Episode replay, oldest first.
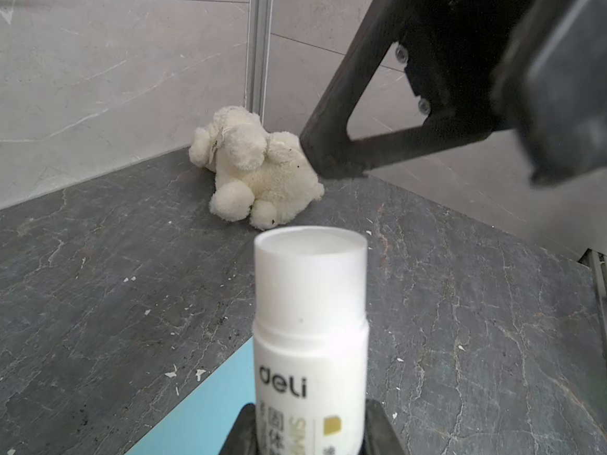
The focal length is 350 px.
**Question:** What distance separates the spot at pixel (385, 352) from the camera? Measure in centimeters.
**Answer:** 36.5

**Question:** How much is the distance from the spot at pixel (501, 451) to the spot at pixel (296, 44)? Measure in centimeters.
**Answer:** 72.8

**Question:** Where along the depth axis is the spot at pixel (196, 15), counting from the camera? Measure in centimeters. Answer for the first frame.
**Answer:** 62.8

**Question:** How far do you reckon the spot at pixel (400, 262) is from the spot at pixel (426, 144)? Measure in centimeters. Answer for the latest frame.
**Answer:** 38.7

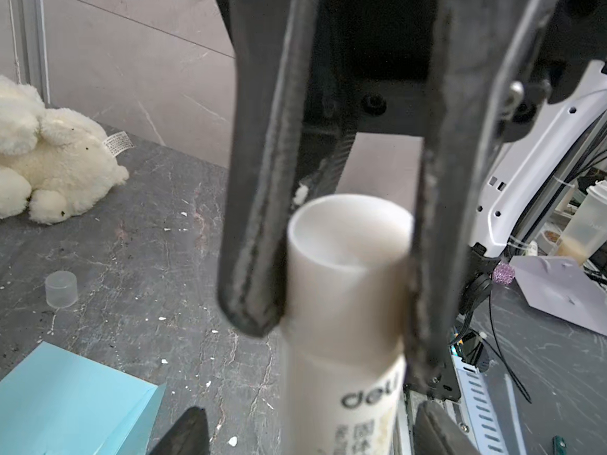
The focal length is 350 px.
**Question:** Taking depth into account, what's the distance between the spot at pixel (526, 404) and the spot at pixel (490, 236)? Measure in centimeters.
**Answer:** 22.7

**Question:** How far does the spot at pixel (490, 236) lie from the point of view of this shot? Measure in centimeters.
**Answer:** 35.6

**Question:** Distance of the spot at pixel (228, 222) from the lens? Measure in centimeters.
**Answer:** 5.2

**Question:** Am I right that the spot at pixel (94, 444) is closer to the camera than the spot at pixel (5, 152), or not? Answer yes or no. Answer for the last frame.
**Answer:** Yes

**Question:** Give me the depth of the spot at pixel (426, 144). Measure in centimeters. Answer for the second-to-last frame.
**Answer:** 12.5

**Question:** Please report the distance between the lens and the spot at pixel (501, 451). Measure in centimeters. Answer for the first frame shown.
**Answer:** 30.0

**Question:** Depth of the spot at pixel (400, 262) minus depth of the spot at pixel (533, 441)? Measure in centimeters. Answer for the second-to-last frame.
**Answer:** 18.2

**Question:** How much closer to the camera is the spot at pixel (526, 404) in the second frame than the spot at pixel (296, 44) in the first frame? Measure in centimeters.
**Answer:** 31.5

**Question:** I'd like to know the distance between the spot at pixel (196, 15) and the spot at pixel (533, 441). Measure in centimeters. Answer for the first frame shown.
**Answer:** 73.9

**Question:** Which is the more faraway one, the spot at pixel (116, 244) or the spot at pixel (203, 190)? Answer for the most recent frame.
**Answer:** spot at pixel (203, 190)

